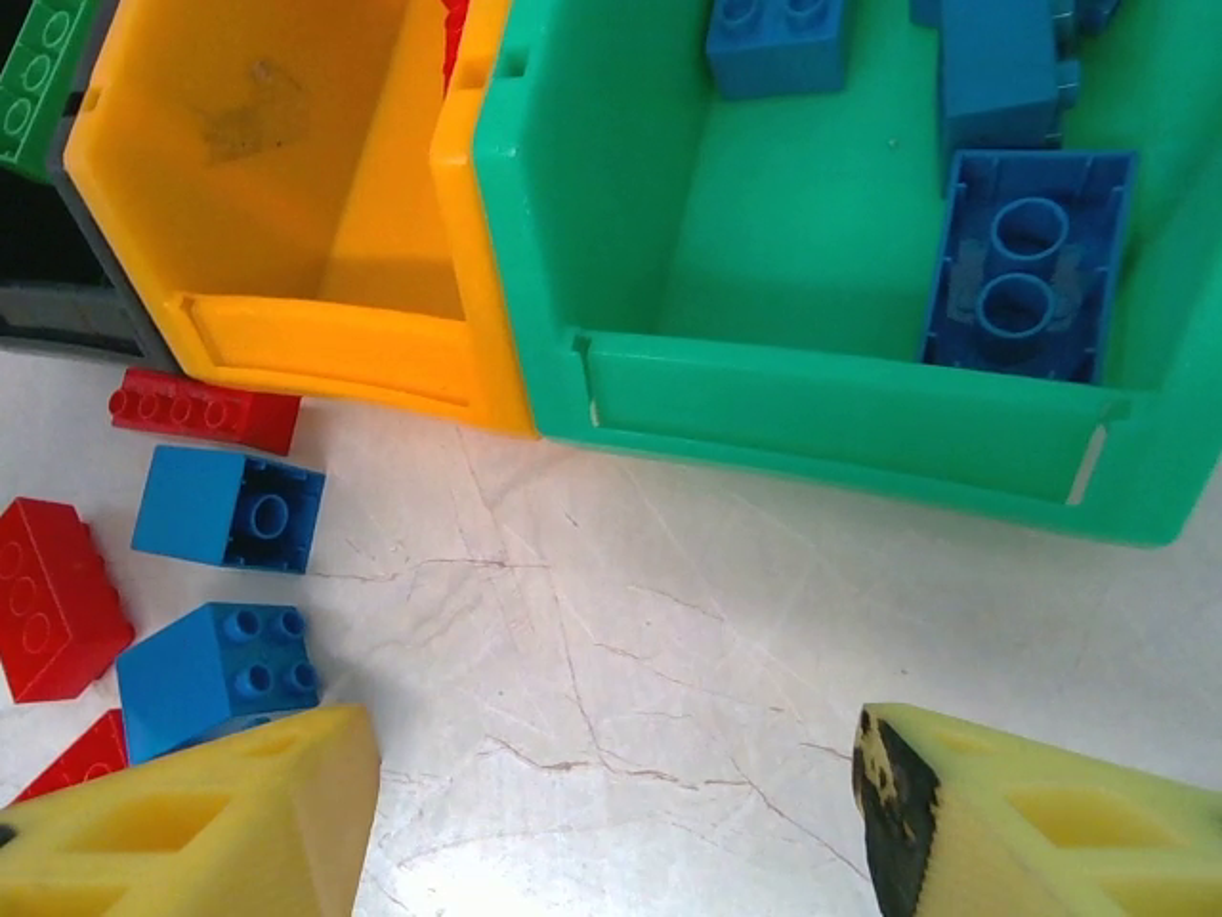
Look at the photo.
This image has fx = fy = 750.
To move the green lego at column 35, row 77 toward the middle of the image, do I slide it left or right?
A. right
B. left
A.
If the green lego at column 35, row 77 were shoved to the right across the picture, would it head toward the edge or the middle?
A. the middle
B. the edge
A.
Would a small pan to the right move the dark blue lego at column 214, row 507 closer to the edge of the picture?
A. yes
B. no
A.
